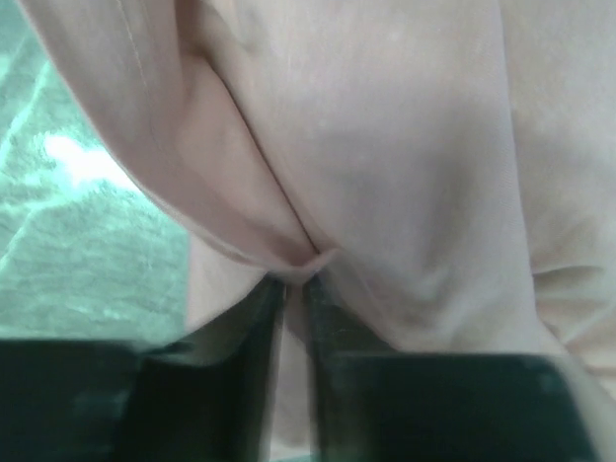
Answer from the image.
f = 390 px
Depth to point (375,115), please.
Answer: Somewhere near 11 cm.
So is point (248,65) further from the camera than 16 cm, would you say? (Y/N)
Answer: N
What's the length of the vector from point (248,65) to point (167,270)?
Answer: 9 cm
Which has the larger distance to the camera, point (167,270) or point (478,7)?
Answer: Point (167,270), it's more distant.
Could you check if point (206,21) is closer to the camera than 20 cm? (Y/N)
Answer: Y
